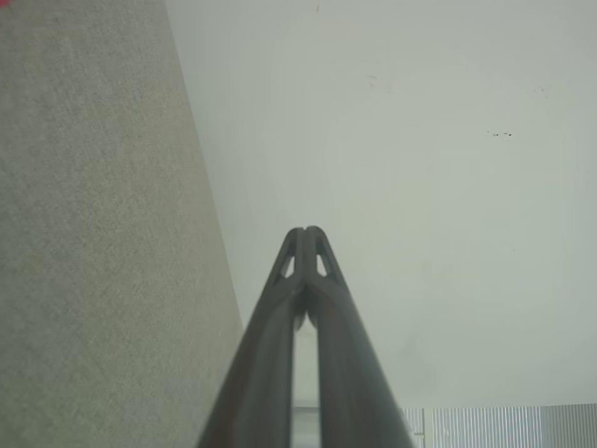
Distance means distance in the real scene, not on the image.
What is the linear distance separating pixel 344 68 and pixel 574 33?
37.5 centimetres

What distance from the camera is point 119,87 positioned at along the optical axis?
8.54 inches

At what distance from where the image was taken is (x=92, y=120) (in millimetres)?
192

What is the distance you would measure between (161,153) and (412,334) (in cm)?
88.0

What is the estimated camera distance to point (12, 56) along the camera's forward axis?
0.140 m

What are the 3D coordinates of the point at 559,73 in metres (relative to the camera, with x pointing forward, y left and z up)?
(0.467, -0.444, 0.256)

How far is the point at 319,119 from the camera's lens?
0.544m

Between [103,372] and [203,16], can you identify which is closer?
[103,372]

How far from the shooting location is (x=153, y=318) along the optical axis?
259 millimetres

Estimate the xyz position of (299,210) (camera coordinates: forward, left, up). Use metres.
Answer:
(0.662, -0.002, 0.031)

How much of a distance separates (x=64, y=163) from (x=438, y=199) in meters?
0.629

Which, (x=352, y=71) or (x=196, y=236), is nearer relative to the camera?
(x=196, y=236)

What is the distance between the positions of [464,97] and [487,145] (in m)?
0.112

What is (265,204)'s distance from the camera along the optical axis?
0.656m

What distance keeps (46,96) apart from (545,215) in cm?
83.9

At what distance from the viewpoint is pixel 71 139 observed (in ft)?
0.580

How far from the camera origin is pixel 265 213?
671 millimetres

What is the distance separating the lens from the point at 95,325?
0.642 ft

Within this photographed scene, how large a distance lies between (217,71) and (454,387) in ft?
3.832

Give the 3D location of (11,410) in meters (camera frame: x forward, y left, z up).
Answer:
(0.145, 0.135, -0.088)

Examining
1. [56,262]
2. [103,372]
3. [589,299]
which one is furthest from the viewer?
[589,299]

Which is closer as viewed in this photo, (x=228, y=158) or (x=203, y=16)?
(x=203, y=16)

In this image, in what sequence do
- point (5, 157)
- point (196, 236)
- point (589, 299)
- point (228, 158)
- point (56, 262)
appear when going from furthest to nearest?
point (589, 299), point (228, 158), point (196, 236), point (56, 262), point (5, 157)
